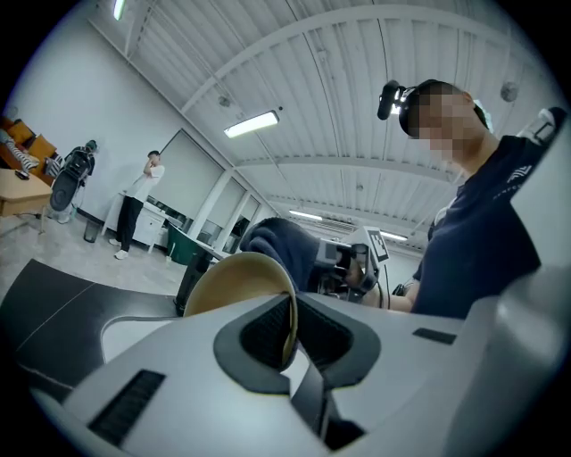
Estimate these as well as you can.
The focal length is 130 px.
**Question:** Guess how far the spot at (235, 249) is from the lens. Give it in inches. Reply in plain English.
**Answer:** The distance from the camera to the spot at (235, 249) is 183 in.

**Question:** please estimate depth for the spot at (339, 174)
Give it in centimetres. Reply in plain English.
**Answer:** In this image, the depth of the spot at (339, 174) is roughly 249 cm.

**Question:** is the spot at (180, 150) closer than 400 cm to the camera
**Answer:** yes

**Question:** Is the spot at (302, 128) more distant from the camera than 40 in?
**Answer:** yes

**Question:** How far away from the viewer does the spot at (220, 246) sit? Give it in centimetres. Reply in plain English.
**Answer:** From the viewpoint of this photo, the spot at (220, 246) is 382 cm away.

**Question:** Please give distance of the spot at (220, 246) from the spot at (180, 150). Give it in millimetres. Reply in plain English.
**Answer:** A string stretched from the spot at (220, 246) to the spot at (180, 150) would measure 2801 mm.

